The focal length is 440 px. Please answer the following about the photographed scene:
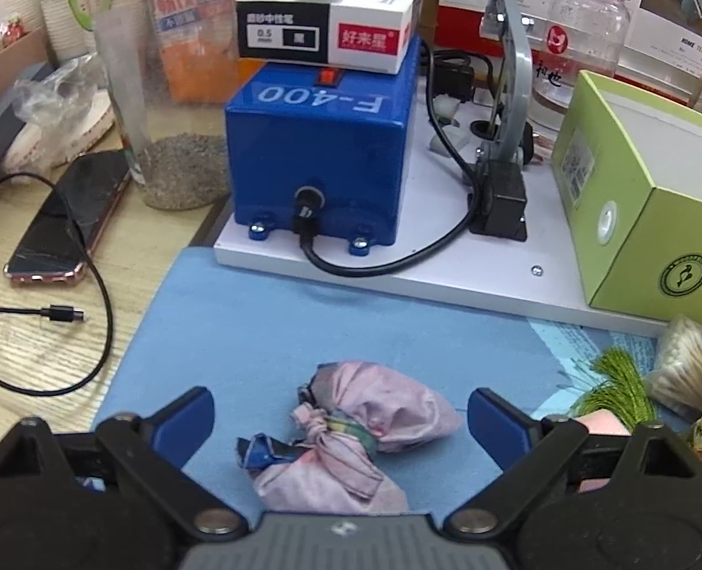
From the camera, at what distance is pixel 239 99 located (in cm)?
21.1

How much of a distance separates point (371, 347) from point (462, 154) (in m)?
0.185

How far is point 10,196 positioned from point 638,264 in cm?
49.8

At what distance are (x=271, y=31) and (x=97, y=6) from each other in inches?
4.33

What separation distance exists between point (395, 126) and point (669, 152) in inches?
10.38

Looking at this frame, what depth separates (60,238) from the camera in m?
0.271

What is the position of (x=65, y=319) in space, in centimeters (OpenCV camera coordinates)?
(-17.5, 2.1, 22.7)

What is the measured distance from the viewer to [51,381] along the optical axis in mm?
208

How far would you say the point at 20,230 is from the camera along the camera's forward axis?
0.945 ft

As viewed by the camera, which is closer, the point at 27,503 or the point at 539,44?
the point at 27,503

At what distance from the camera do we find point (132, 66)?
219mm

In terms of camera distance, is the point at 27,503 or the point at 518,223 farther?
the point at 518,223

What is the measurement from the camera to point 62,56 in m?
0.373

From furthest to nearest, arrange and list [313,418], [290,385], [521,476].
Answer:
[290,385] > [313,418] > [521,476]

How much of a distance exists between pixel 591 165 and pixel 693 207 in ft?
0.291

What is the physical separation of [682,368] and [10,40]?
67.9 centimetres

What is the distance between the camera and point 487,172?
10.45 inches

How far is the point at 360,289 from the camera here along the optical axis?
9.94 inches

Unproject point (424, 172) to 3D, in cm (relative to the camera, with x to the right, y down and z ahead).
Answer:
(5.3, -8.1, 30.7)

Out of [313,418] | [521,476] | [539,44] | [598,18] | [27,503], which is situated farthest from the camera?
[539,44]

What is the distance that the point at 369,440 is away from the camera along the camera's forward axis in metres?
0.167

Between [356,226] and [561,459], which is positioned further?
[356,226]

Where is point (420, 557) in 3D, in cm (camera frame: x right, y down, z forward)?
(1.0, 3.7, 5.1)
